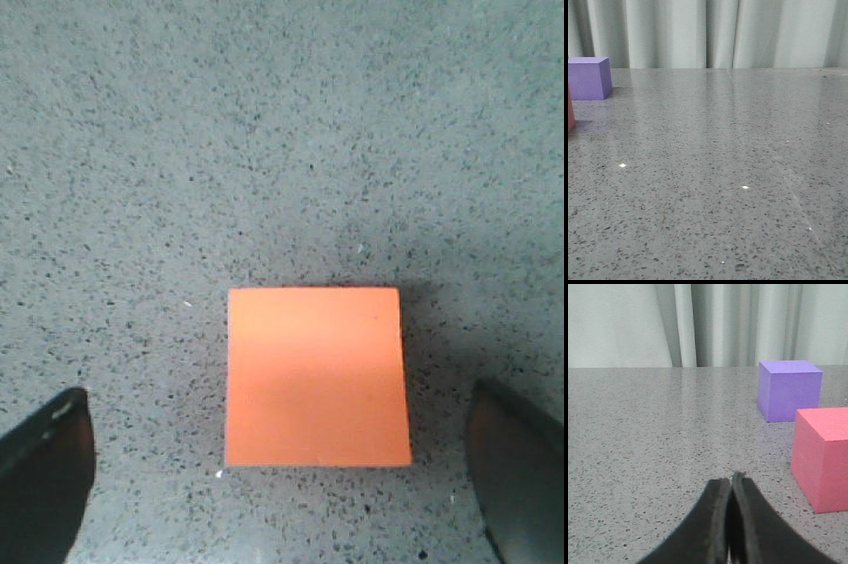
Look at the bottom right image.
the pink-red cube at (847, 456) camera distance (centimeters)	23
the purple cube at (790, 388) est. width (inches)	3
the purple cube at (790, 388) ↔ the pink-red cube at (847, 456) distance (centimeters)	17
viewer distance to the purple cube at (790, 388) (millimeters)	385
